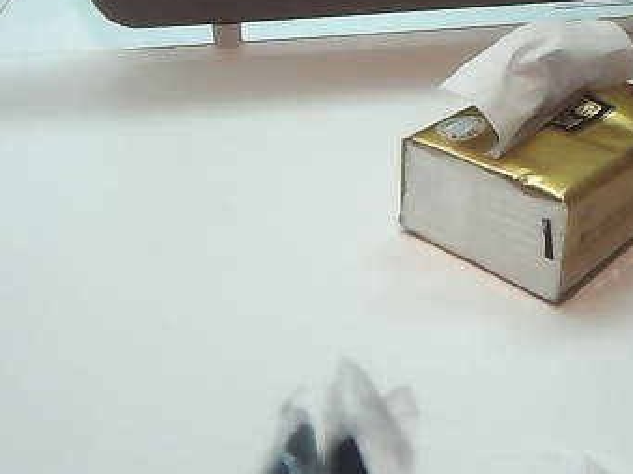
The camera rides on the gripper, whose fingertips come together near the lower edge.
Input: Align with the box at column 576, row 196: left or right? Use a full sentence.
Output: For alignment with the box, the direction of travel is right.
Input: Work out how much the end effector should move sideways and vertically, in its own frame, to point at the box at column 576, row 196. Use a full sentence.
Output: In the gripper's own frame, pointing the fingers straight at the box at column 576, row 196 calls for a shift of 8.2 centimeters right and 12.7 centimeters down.
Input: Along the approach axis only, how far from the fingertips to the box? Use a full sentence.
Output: Ignoring sideways offset, the box is ahead of the fingertips along the tool axis by 24.2 centimeters.
